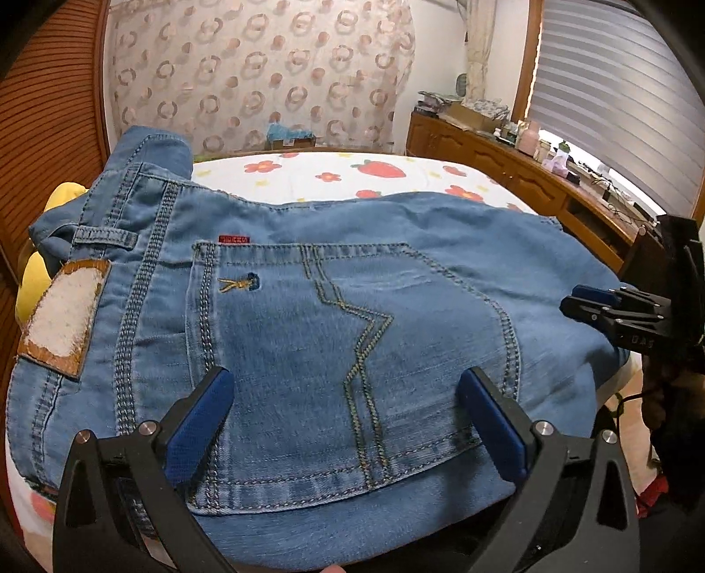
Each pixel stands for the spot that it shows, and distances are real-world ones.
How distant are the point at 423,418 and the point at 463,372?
0.03 m

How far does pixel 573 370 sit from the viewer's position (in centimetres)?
11.8

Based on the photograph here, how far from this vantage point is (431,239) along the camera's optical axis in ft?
0.67

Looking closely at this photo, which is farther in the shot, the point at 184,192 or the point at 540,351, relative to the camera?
the point at 184,192

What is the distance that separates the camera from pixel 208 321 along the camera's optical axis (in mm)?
115

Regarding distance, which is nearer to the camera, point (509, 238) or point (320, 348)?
point (320, 348)

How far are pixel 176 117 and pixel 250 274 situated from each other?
6.596ft

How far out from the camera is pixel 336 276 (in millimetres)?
152

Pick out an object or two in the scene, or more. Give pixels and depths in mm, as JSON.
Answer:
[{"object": "wooden dresser", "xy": [507, 172], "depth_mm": 1222}]

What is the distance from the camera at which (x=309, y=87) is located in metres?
1.50

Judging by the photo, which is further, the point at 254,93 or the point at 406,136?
the point at 406,136

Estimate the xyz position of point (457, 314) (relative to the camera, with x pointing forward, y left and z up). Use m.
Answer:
(0.136, -0.059, -0.010)

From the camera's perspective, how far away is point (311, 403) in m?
0.10

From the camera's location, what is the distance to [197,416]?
75 millimetres

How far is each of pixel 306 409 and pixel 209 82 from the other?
80.78 inches

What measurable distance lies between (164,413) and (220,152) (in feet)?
6.69

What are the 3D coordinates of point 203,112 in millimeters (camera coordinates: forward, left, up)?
(1353, 971, 1257)

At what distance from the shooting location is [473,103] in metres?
1.48
